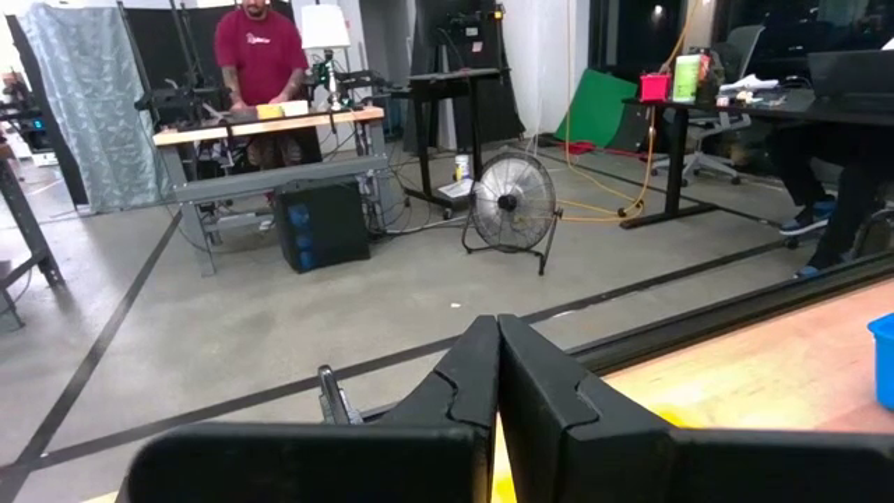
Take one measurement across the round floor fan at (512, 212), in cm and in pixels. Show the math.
Physical span ≈ 51.4 cm
Edge pixels: (501, 251), (529, 156)
Span in the image = √((529 − 501)² + (251 − 156)²) = 99 px
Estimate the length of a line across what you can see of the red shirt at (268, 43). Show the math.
Physical span ≈ 40.9 cm
Edge pixels: (235, 66), (295, 25)
Span in the image = √((295 − 235)² + (66 − 25)²) = 73 px
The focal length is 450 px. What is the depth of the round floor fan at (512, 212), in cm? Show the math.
Distance from the camera = focal length × physical span / span in the image = 450 × 51.4 / 99 = 233.6 cm
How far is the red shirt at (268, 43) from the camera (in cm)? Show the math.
Distance from the camera = focal length × physical span / span in the image = 450 × 40.9 / 73 = 252.1 cm
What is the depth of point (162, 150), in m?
2.289
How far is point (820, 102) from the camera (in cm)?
179.1
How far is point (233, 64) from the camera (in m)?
2.470
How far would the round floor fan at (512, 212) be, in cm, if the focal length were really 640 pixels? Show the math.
Distance from the camera = focal length × physical span / span in the image = 640 × 51.4 / 99 = 332.3 cm
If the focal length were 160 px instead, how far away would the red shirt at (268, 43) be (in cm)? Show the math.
Distance from the camera = focal length × physical span / span in the image = 160 × 40.9 / 73 = 89.6 cm
